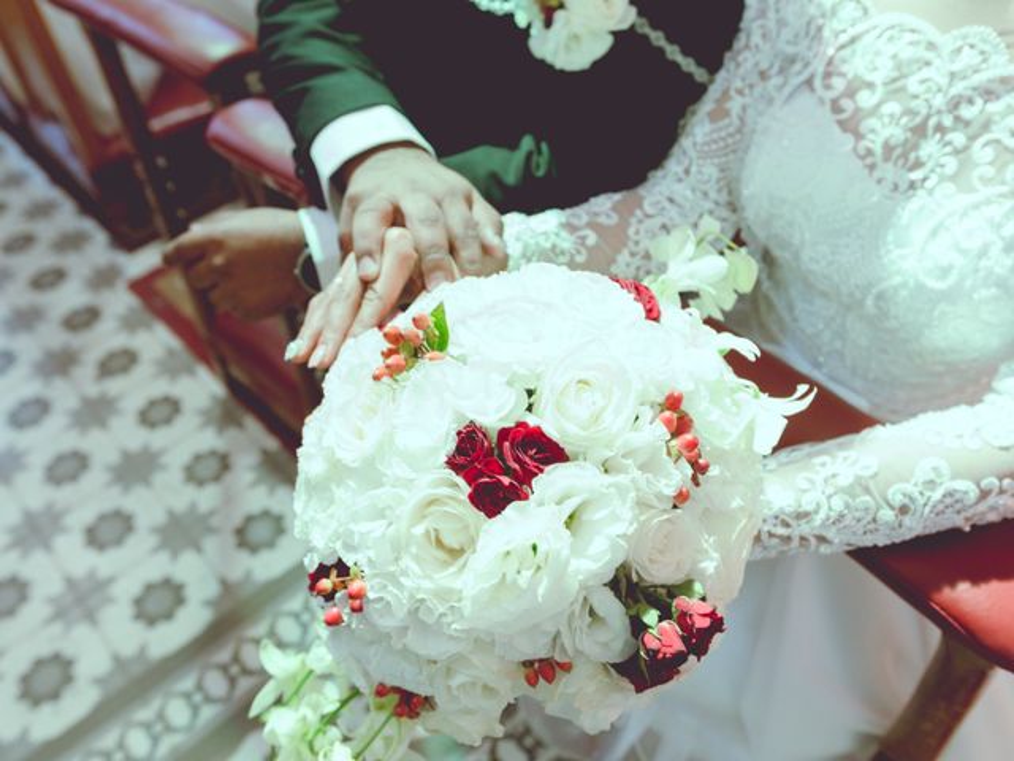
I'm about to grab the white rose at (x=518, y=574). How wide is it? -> Around 0.068 m, I'd say.
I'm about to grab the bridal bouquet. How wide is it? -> Around 0.247 m, I'd say.
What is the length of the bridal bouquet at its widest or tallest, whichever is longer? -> Around 0.360 m long.
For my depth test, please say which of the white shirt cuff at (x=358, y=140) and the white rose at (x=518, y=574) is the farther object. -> The white shirt cuff, I'd say.
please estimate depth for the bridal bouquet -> The bridal bouquet sits about 0.698 m away.
